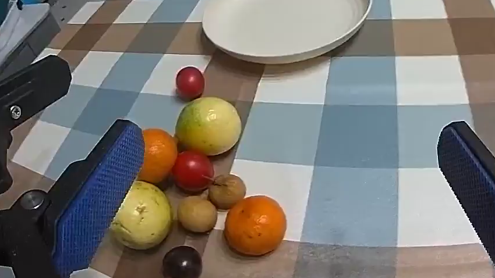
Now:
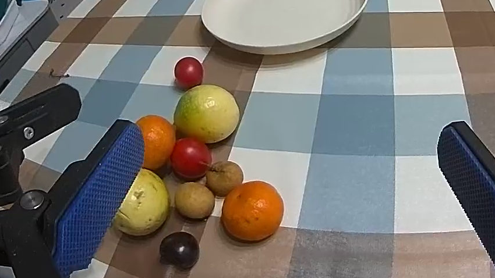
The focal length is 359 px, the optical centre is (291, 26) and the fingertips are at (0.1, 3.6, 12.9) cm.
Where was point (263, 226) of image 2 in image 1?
[266, 241]
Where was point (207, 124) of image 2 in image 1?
[208, 137]
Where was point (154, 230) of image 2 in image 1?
[157, 244]
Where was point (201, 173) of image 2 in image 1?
[203, 186]
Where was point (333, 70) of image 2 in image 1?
[336, 80]
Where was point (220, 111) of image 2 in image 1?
[222, 124]
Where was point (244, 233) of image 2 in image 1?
[246, 248]
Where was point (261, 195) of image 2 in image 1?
[264, 210]
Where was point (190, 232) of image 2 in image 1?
[192, 246]
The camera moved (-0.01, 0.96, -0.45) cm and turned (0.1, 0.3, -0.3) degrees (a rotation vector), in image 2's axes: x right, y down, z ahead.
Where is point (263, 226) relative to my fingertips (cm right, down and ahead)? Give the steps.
In image 1: (266, 241)
Lens distortion: too large to triangulate
Depth ≈ 19.7 cm
Right of the camera ≈ -1.7 cm
Down from the camera ≈ 12.4 cm
Offset = (right, down, depth) − fingertips = (-1.7, 12.4, 19.7) − (0.1, 3.6, 12.9) = (-1.8, 8.8, 6.8) cm
If I closed now, would that point be between the fingertips? no
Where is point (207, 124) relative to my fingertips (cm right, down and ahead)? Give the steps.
In image 1: (208, 137)
Lens distortion: too large to triangulate
Depth ≈ 26.2 cm
Right of the camera ≈ -6.4 cm
Down from the camera ≈ 7.5 cm
Offset = (right, down, depth) − fingertips = (-6.4, 7.5, 26.2) − (0.1, 3.6, 12.9) = (-6.5, 3.9, 13.3) cm
If I closed now, would that point be between the fingertips? no
